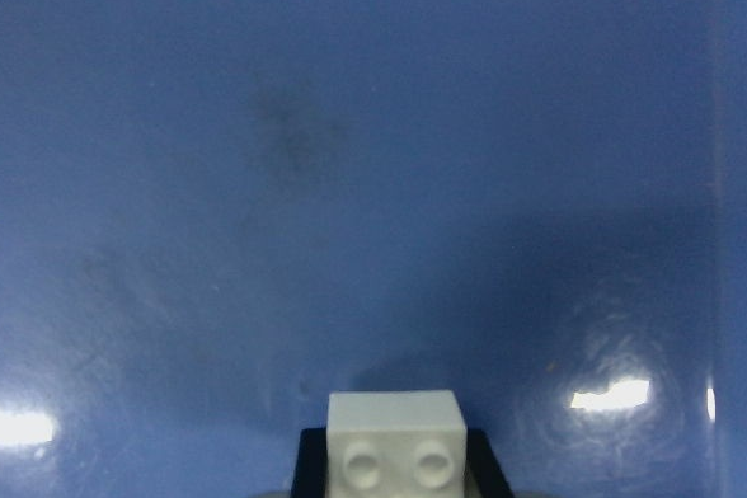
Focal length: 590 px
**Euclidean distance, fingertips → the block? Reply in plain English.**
2.5 cm.

